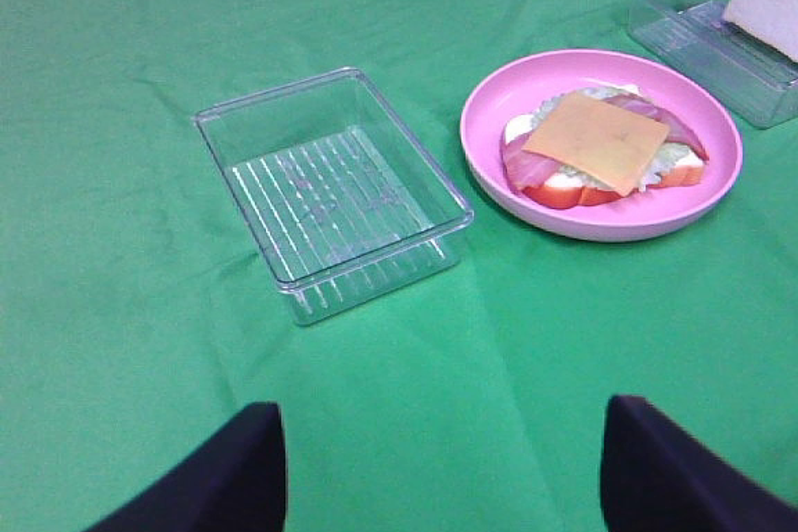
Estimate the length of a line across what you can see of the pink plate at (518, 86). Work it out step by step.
True span ≈ 20.8 cm
Edges: (463, 145), (741, 145)
Span in pixels = 741 − 463 = 278 px
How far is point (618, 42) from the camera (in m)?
0.659
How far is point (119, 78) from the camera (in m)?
0.615
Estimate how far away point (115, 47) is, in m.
0.646
